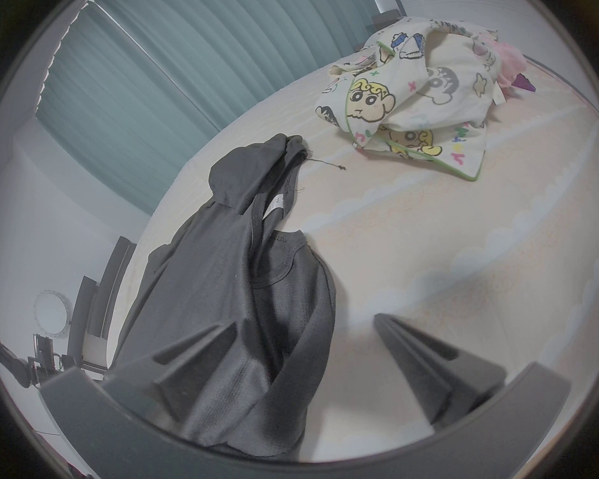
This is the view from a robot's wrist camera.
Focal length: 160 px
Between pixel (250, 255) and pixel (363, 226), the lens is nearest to pixel (363, 226).
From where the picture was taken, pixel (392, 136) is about 107 mm away.
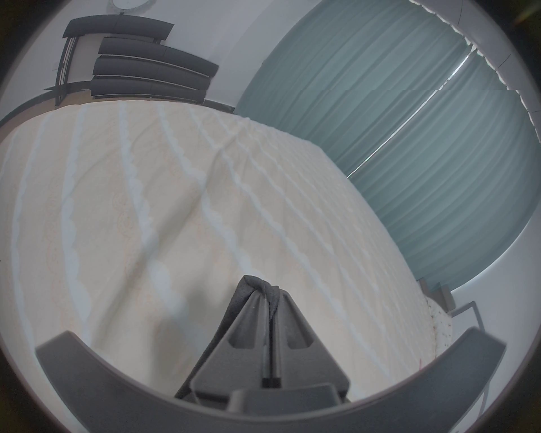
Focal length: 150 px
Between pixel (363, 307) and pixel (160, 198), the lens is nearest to pixel (160, 198).
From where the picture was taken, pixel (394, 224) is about 1081 mm away.
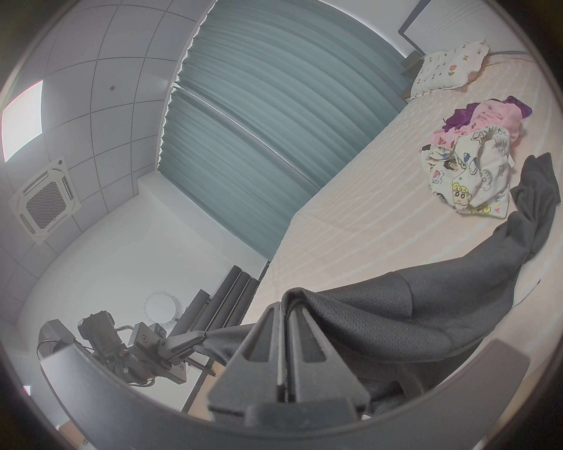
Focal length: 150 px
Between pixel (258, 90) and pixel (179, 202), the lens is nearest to pixel (258, 90).
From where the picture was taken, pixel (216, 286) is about 2246 mm away.
